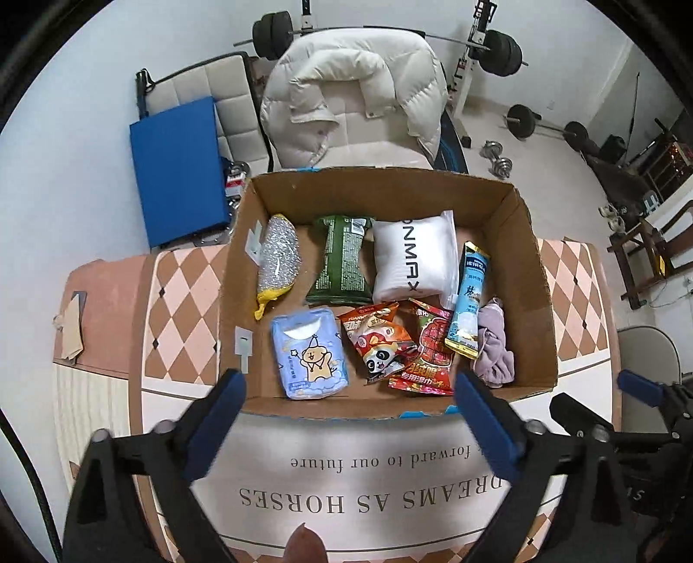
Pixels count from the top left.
If I'm looking through this camera, how far away is the green pack at [342, 260]?
1) 20.7 inches
2) 7.1 inches
3) 12.1 inches
-> 3
How far off is the worktop at [347, 477] from whoever took this picture?
1) 4.9 inches
2) 23.6 inches
3) 51.8 inches
4) 10.8 inches
-> 4
For this image, determine the depth of the purple cloth at [494, 347].
1) 10.7 inches
2) 37.0 inches
3) 5.8 inches
4) 19.9 inches
-> 1
Distance of the spot at pixel [398, 163] from the lens?
1) 59.3 inches
2) 32.0 inches
-> 2
What's the depth of the blue sachet at [468, 312] in this frame?
1) 29.3 inches
2) 18.0 inches
3) 11.1 inches
-> 3
distance camera the silver scrubber at [280, 256]
1) 6.0 inches
2) 12.4 inches
-> 2
Estimate the distance from the camera to the blue tissue pack at [310, 357].
1) 11.2 inches
2) 19.3 inches
-> 1
